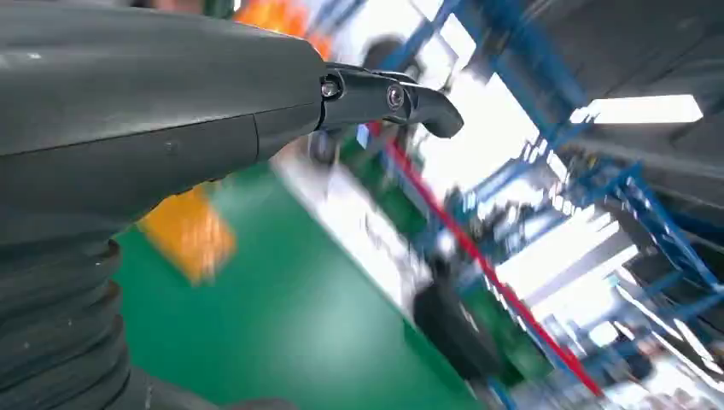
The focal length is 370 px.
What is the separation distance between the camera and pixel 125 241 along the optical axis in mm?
397

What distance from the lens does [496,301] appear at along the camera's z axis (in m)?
2.71

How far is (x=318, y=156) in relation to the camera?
119.2 centimetres
